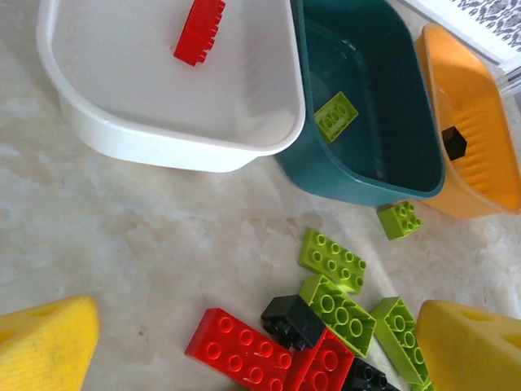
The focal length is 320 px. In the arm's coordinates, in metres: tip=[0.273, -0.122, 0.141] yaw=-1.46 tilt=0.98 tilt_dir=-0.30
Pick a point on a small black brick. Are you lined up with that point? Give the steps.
Small black brick: pixel (453, 142)
Where the gripper would land if it went straight down: (149, 326)
Gap right in the image ~ 0.349 m
Gap up in the image ~ 0.227 m
Image right, in the arm's axes = (cos(yaw), sin(yaw)) = (cos(-1.46), sin(-1.46)) = (0.111, -0.994)
Image up, in the arm's axes = (-sin(yaw), cos(yaw)) = (0.994, 0.111)
Move = gap right * image right + gap up * image up = 0.349 * (0.111, -0.994) + 0.227 * (0.994, 0.111) = (0.264, -0.322) m
Goal = tip + move = (0.273, -0.122) + (0.264, -0.322) = (0.537, -0.444) m
Distance to move = sqrt(0.264**2 + (-0.322)**2) = 0.416 m
Lined up (within 0.02 m)? 0.416 >= 0.02, so no
